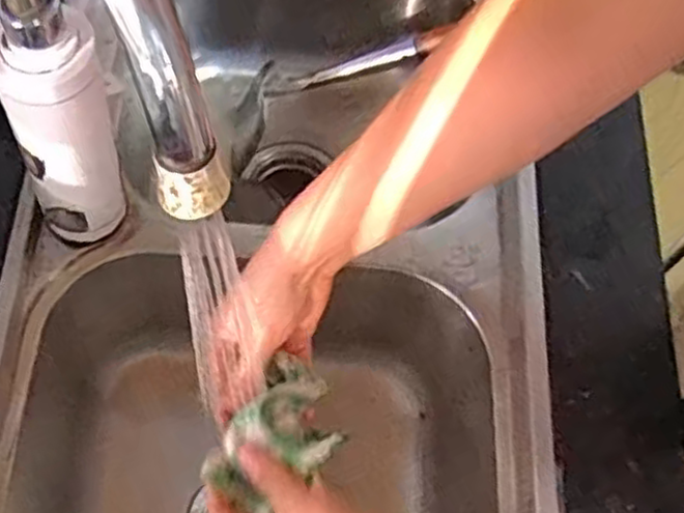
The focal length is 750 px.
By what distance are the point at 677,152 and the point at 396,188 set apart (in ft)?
2.284

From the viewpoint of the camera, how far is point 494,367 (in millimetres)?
568

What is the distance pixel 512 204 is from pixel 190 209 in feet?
1.211

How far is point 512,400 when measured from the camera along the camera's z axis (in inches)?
21.78

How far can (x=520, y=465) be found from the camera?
0.533 m

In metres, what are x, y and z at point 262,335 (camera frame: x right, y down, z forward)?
(-0.055, 0.054, 0.517)

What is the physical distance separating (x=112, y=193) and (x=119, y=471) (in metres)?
0.287

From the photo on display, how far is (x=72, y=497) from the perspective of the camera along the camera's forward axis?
618 mm

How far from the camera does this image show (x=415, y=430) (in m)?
0.691

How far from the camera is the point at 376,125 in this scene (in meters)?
0.485

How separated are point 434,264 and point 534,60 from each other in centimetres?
19.6

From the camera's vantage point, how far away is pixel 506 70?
0.447 metres

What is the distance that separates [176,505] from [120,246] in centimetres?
26.9

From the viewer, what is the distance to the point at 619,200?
1.978ft

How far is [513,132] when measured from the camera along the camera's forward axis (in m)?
0.467

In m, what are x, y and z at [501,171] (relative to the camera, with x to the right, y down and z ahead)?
(0.091, -0.048, 0.485)

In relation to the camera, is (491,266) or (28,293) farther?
(491,266)

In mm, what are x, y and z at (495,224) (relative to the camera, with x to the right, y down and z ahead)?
(113, -22, 612)

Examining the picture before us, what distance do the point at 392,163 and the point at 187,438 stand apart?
0.374 metres
